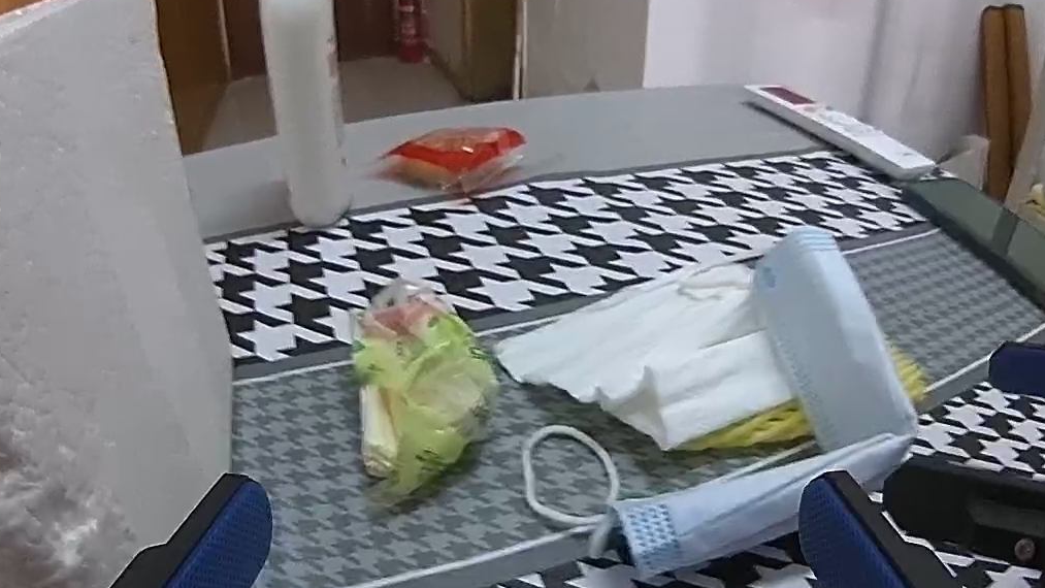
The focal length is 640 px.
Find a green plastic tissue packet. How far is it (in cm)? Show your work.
Location: (423, 371)
Edges: (360, 397), (496, 383)
Size in pixels = √((496 − 360)² + (397 − 383)²) = 137 px
Physical size ≈ 4.6 cm
Depth = focal length × physical size / size in pixels = 640 × 4.6 / 137 = 21.5 cm
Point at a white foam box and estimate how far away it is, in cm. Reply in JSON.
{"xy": [27, 371], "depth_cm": 7.6}
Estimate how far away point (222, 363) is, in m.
0.22
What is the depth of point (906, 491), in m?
0.12
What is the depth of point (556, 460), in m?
0.21
